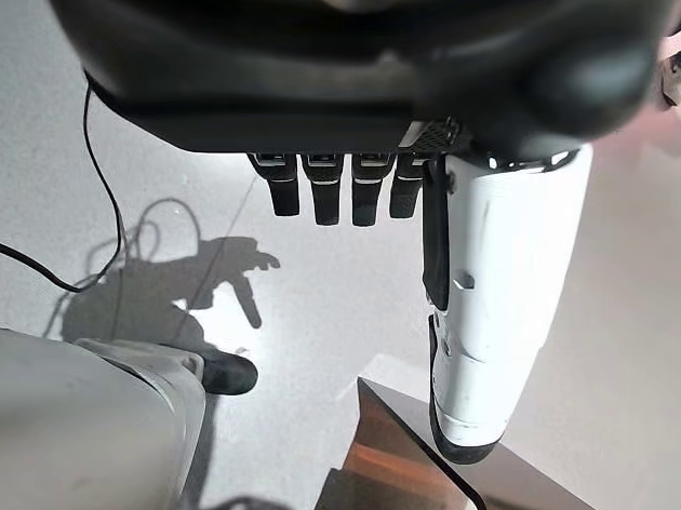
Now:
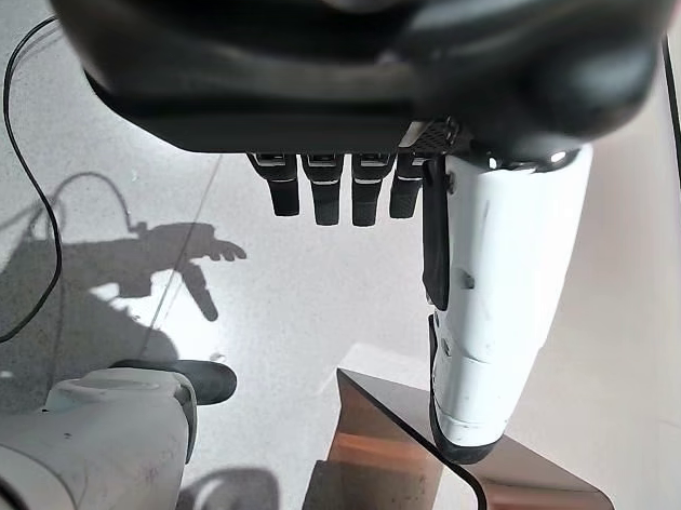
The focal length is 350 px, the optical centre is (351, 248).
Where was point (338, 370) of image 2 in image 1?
[359, 378]
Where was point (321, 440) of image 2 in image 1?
[337, 448]
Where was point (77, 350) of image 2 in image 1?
[120, 331]
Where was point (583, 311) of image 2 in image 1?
[644, 347]
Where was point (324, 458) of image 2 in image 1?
[339, 467]
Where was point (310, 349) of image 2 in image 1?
[332, 354]
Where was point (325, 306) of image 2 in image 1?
[350, 313]
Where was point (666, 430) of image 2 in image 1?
out of view
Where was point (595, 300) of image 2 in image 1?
[660, 336]
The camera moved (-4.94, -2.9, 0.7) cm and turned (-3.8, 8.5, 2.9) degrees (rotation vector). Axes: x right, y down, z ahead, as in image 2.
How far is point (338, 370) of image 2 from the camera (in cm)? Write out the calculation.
Same point in image 1: (359, 378)
Lens distortion: small
Corrected for the turn = (359, 378) rotated by (3.8, -8.5, -2.9) degrees = (313, 354)
Disparity in x = 313 - 338 = -25 px
Pixels from centre = 313 - 351 = -38 px
Depth = (focal length × move right - pixels from centre × move ahead) / disparity = (350 × (-4.94) - (-38) × 0.7) / (-25) = (-1729 - (-26.6)) / (-25) = -1702.4 / (-25) = 68.1 cm
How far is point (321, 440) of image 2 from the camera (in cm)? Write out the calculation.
Same point in image 1: (337, 448)
Lens distortion: small
Corrected for the turn = (337, 448) rotated by (3.8, -8.5, -2.9) degrees = (295, 423)
Disparity in x = 295 - 321 = -26 px
Pixels from centre = 295 - 351 = -56 px
Depth = (focal length × move right - pixels from centre × move ahead) / disparity = (350 × (-4.94) - (-56) × 0.7) / (-26) = (-1729 - (-39.2)) / (-26) = -1689.8 / (-26) = 65.0 cm
